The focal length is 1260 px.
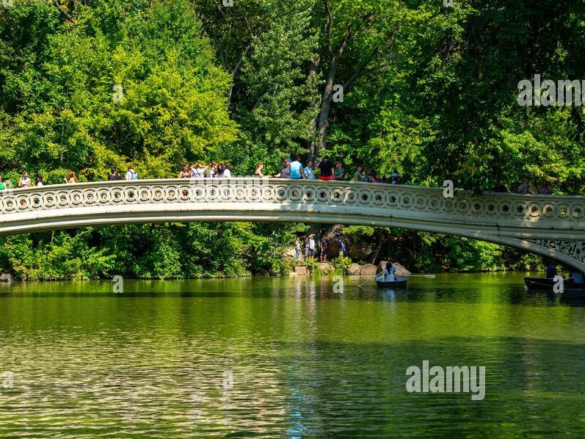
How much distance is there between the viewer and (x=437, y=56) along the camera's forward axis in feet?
92.7

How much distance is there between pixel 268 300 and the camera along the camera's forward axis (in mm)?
31533

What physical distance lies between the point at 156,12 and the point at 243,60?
3894mm

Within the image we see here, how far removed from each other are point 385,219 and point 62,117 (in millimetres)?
14930

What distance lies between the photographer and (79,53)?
45288mm

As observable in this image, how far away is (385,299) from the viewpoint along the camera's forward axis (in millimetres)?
32214

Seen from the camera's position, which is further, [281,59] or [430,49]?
[281,59]

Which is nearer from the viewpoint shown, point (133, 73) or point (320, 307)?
point (320, 307)

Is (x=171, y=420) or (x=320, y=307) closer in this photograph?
(x=171, y=420)

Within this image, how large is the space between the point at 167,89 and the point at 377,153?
9.48 metres

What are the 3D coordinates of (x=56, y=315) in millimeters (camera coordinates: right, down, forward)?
(-4975, 2024, 26479)

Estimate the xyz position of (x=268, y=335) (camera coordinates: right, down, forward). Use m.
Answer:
(-0.42, 2.02, 22.09)

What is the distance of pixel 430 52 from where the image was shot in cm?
2833

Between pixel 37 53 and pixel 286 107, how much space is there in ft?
32.9

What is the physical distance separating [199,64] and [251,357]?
29901 mm

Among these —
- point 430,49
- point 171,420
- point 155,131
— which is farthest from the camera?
point 155,131

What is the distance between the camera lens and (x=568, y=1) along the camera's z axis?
26.4 meters

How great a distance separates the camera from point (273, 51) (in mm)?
47423

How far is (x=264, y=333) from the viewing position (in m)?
22.4

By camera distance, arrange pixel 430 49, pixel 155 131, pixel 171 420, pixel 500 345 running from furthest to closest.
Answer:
pixel 155 131 → pixel 430 49 → pixel 500 345 → pixel 171 420

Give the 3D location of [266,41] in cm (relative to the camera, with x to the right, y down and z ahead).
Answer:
(-100, -670, 4760)

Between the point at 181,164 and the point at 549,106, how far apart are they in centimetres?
1568

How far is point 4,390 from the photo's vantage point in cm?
1518
